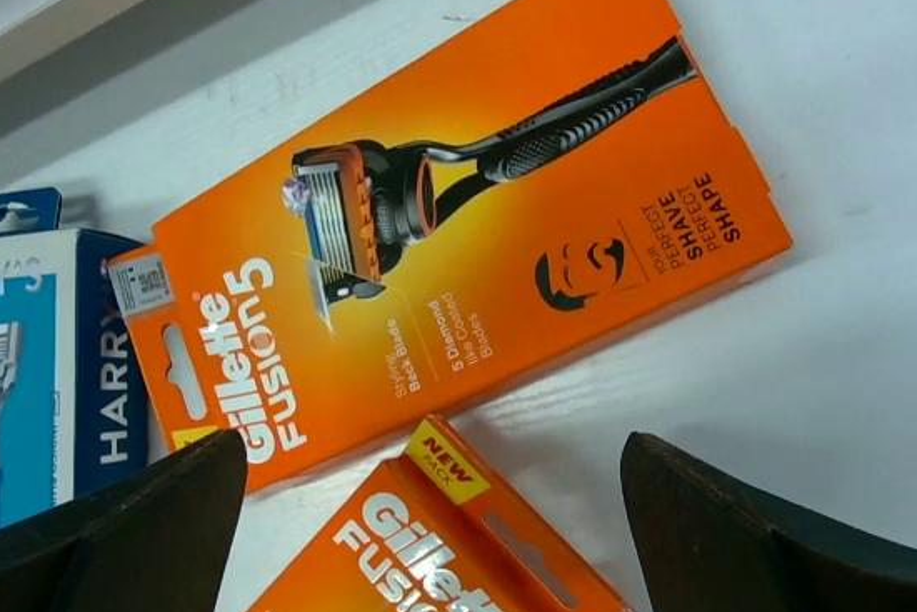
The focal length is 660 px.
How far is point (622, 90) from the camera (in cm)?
17.8
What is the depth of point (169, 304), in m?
0.230
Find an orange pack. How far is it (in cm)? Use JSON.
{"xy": [409, 255], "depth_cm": 19.6}
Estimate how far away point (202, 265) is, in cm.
21.9
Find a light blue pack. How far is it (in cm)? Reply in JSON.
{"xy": [24, 387], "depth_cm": 23.1}
